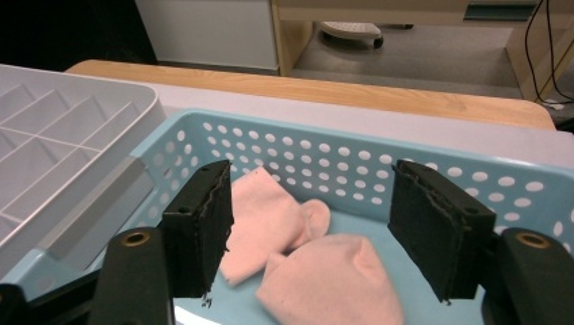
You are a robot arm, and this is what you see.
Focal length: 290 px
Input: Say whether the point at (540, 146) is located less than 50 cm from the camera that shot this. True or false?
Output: True
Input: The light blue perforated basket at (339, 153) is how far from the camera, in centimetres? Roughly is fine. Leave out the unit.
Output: 22
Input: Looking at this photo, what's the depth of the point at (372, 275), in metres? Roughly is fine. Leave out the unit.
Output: 0.19
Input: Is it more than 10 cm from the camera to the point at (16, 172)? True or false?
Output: True
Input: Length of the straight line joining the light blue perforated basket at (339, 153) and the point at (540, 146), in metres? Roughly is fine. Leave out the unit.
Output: 0.23
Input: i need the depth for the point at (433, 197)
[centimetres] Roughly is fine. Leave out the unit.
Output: 8
